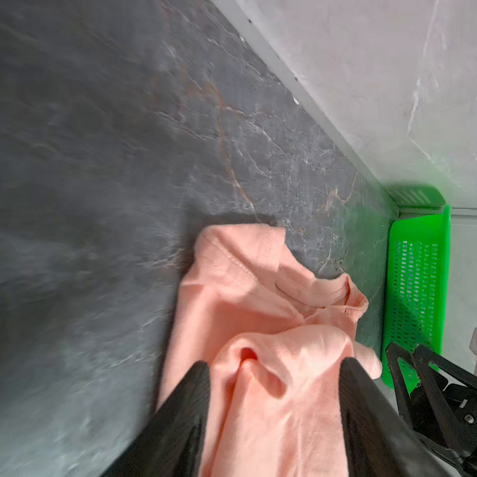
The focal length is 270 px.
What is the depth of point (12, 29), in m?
0.076
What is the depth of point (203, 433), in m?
0.088
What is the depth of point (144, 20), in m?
0.106
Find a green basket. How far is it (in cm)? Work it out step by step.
Position in the image: (420, 235)
Edge pixels: (386, 294), (445, 297)
Apparent span = √((445 − 386)² + (297 − 294)²) = 59 px
Real span ≈ 9.9 cm
Depth = focal length × real span ÷ apparent span = 270 × 9.9 ÷ 59 = 45.3 cm
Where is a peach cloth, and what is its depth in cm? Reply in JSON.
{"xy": [266, 320], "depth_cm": 16.1}
